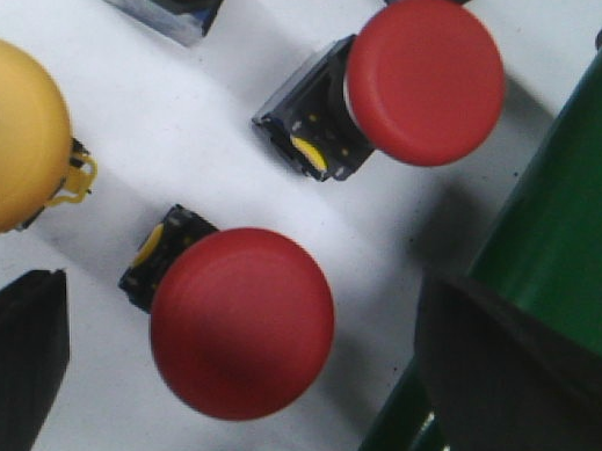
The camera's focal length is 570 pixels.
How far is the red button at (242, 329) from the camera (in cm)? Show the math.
Real size ≈ 3.8 cm
Endpoints: (242, 228), (242, 419)
Size in pixels = 419 - 228 = 191 px
Depth = focal length · real size / size in pixels = 570 · 3.8 / 191 = 11.3 cm
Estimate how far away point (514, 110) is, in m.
0.222
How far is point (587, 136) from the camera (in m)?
0.150
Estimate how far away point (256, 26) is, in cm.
19.5
